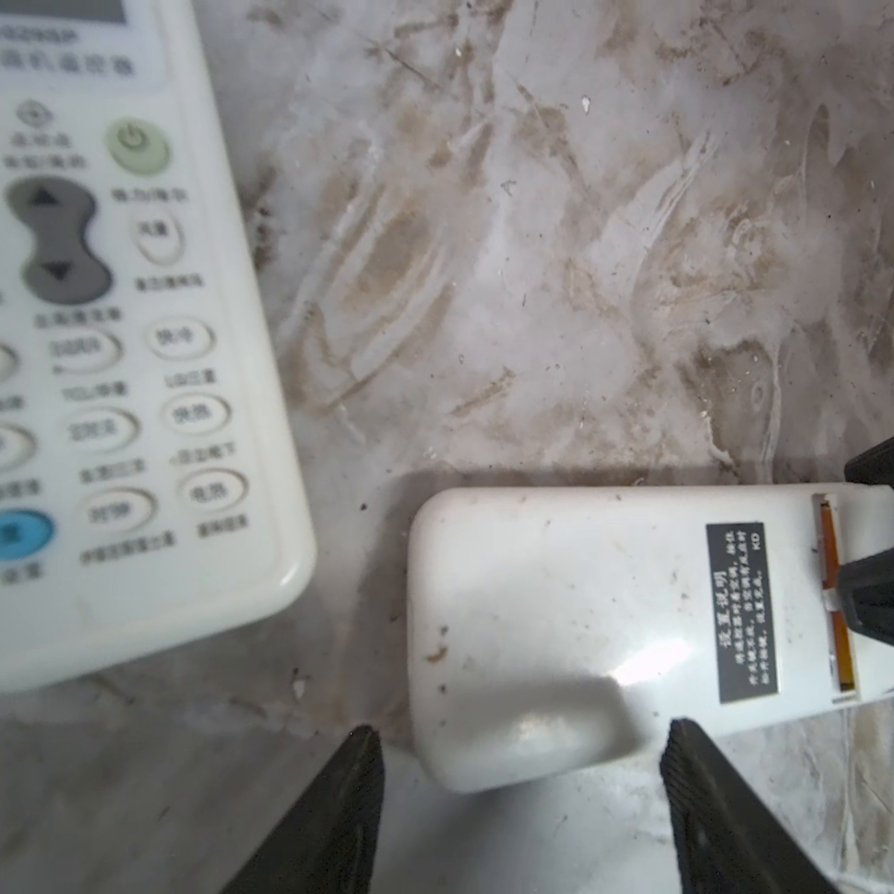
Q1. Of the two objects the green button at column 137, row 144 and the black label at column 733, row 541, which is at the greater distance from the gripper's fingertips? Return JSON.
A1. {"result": "green button"}

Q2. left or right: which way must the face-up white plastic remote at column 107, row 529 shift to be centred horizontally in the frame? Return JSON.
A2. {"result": "right"}

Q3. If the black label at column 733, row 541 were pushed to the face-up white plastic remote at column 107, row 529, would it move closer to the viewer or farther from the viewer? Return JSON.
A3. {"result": "closer"}

